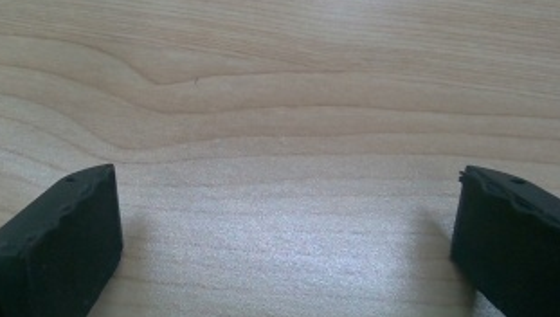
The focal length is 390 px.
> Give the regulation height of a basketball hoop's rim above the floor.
10 feet (about 3.05 m)
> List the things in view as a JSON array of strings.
["wood-grain surface", "left gripper finger", "right gripper finger"]
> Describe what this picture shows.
A bare, light wood-grain surface seen from above, with two dark gripper fingers at the lower left and right edges.
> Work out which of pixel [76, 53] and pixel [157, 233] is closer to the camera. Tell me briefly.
Measured from the camera, the closer of pixel [76, 53] and pixel [157, 233] is pixel [157, 233].
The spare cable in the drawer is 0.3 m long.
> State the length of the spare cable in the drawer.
The spare cable in the drawer is 0.3 m long.
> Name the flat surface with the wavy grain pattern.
A wooden tabletop
